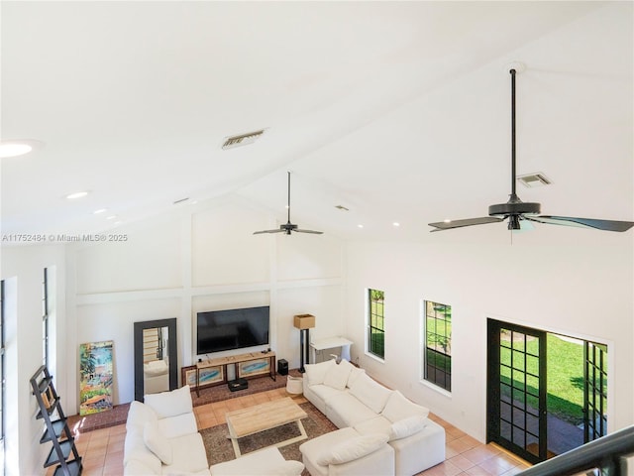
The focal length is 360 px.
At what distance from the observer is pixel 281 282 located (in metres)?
8.73

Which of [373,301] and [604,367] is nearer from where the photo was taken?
[604,367]

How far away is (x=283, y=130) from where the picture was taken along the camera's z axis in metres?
2.20

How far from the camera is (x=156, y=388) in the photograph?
23.8 ft

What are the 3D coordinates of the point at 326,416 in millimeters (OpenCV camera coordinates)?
(176, 3317, 6625)

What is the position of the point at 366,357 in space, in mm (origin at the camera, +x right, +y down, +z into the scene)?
(1223, 2978, 8859)

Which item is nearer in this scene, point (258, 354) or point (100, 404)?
point (100, 404)

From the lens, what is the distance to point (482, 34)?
1.63 m

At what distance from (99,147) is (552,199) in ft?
12.6

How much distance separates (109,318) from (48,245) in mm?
2205

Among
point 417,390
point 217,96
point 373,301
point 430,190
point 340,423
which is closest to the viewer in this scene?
point 217,96

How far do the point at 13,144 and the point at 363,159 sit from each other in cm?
342

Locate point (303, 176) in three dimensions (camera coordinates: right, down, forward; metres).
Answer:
(-0.20, -0.93, 5.32)

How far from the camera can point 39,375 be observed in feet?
15.8

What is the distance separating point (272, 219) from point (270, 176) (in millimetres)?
3042

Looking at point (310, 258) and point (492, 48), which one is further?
point (310, 258)

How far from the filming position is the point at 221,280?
807 centimetres

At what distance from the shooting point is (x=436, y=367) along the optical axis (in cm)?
709

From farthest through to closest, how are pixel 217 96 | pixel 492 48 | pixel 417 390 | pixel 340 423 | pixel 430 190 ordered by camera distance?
pixel 417 390 > pixel 340 423 > pixel 430 190 > pixel 492 48 > pixel 217 96

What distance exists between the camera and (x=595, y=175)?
116 inches

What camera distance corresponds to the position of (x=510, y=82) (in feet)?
7.67

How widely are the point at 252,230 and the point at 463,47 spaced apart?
7.13 meters

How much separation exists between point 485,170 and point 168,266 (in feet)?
21.3
